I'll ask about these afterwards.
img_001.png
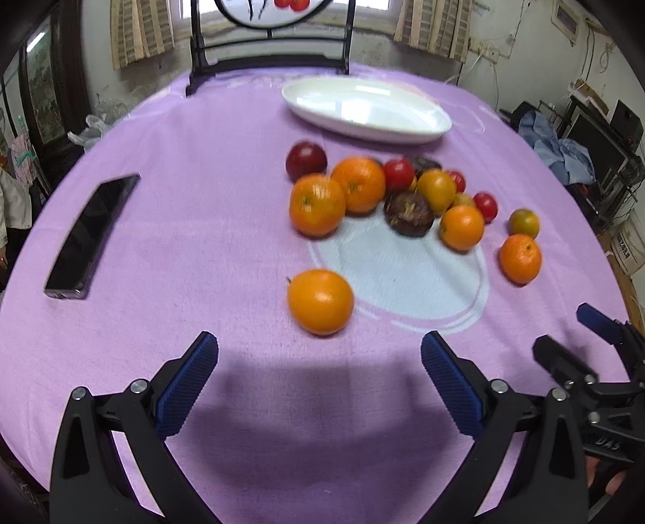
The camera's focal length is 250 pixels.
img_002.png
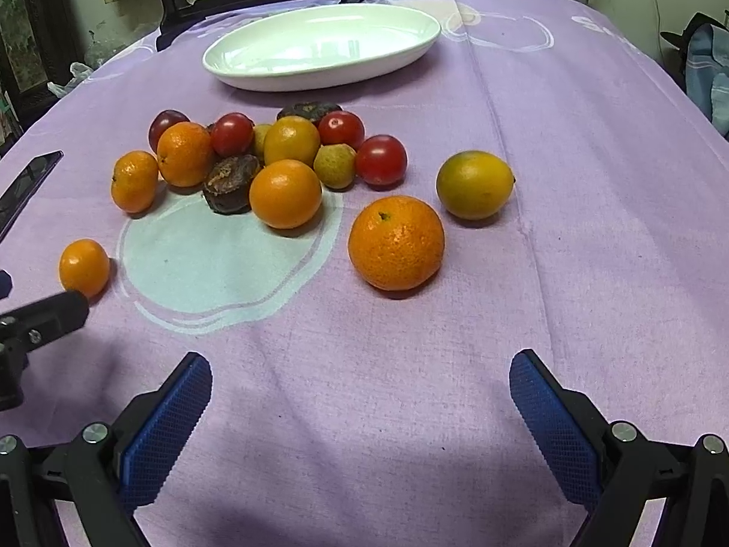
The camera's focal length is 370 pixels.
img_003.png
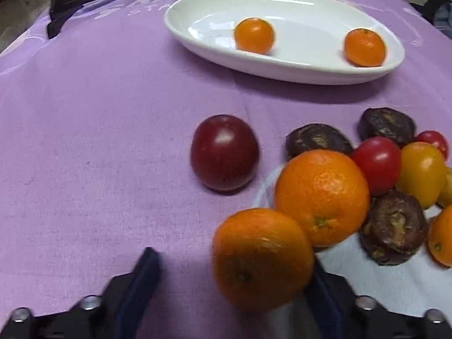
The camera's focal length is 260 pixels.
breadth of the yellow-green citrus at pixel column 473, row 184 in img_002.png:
0.039 metres
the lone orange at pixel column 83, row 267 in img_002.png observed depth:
0.167 metres
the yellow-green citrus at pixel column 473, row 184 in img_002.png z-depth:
0.176 metres
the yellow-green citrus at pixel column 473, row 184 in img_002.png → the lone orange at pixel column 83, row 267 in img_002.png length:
0.219 metres
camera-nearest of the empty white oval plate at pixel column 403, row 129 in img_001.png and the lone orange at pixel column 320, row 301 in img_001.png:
the lone orange
